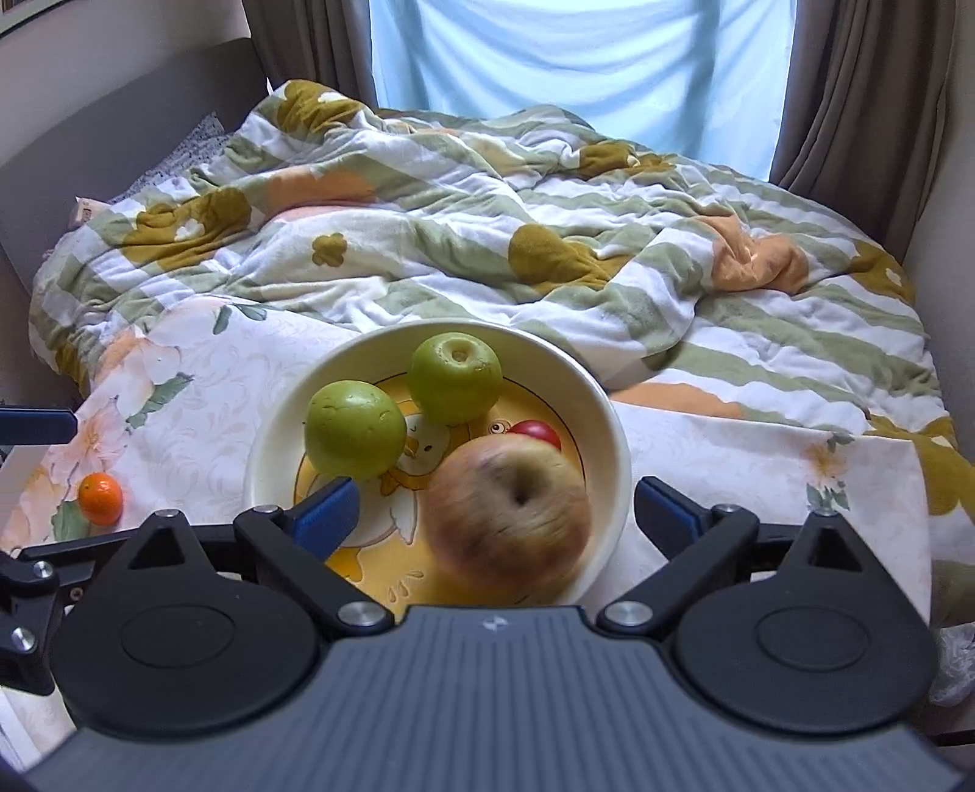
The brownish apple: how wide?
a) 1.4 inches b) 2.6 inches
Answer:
b
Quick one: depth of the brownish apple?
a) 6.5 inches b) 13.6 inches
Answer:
a
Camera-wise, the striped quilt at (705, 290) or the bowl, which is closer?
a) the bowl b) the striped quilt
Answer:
a
